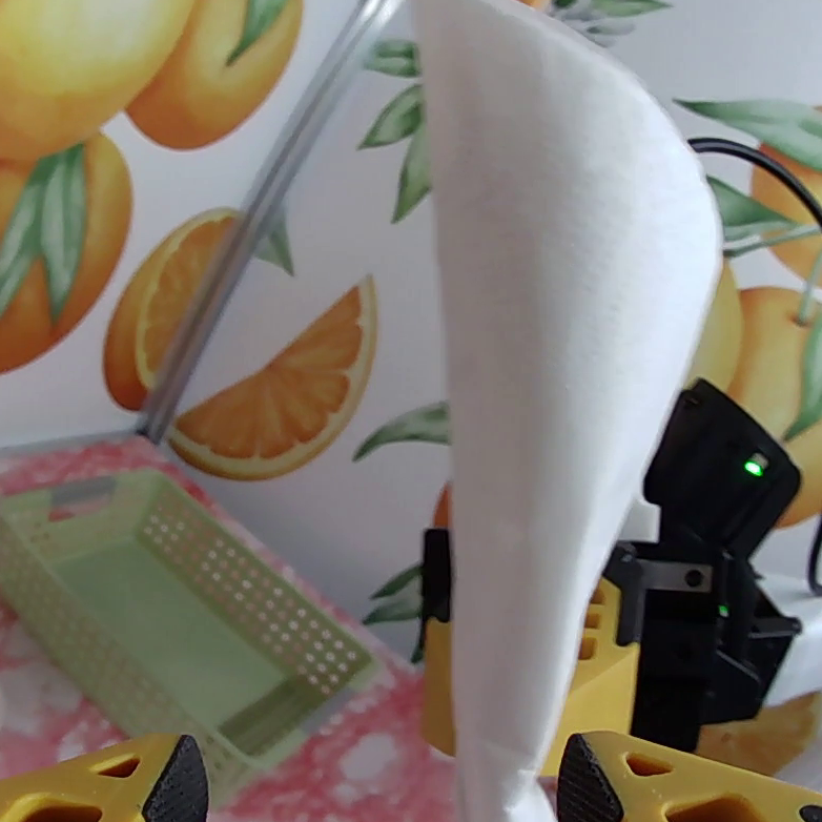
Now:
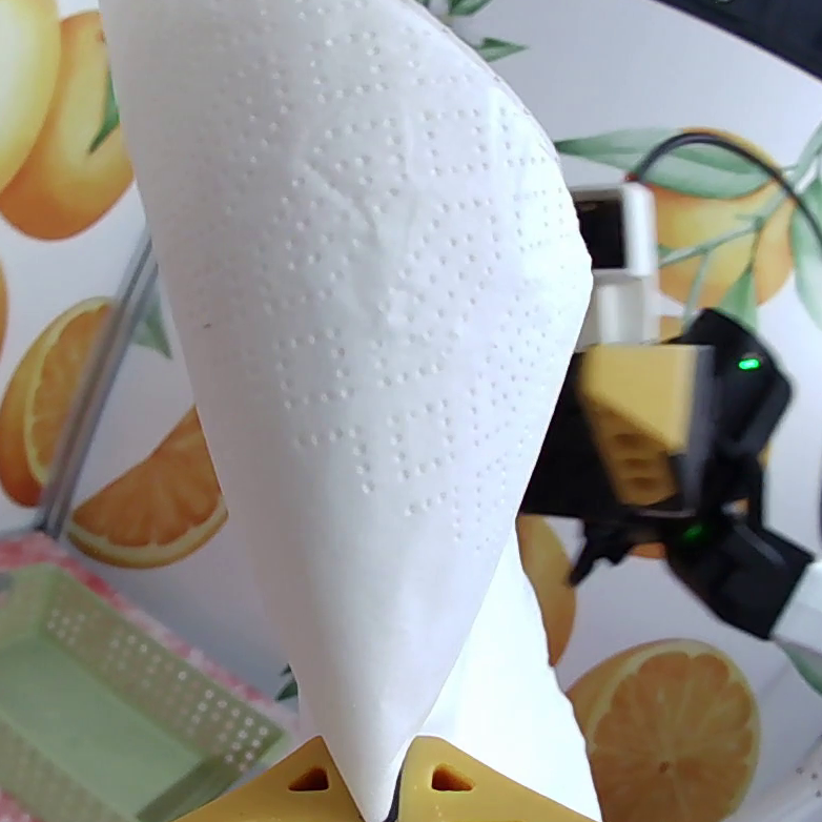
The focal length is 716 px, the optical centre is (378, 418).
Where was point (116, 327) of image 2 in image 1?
[239, 239]
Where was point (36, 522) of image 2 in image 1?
[138, 427]
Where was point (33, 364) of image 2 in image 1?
[151, 270]
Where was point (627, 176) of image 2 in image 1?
[761, 144]
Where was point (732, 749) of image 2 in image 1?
[792, 730]
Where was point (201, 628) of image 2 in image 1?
[295, 545]
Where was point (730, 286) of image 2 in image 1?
out of view
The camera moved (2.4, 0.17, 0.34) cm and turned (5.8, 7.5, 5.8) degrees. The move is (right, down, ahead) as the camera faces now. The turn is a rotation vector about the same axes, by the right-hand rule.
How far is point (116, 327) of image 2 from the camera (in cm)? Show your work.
In image 1: (239, 239)
Lens distortion: too large to triangulate
Estimated depth: about 84.0 cm
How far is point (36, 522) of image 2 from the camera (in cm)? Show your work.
In image 1: (138, 427)
Lens distortion: too large to triangulate
Estimated depth: about 87.0 cm
